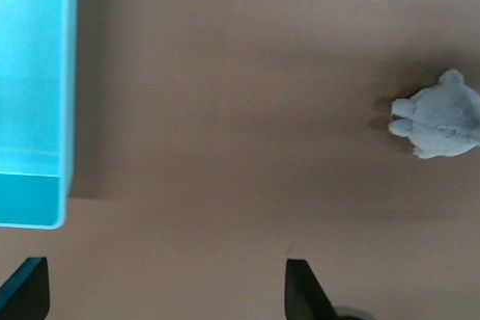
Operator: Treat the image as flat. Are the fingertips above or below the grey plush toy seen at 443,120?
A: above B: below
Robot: B: below
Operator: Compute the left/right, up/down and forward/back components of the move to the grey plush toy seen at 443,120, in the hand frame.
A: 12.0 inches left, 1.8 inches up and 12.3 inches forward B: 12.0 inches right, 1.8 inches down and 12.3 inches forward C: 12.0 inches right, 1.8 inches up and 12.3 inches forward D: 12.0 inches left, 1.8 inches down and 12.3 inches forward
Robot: C: 12.0 inches right, 1.8 inches up and 12.3 inches forward
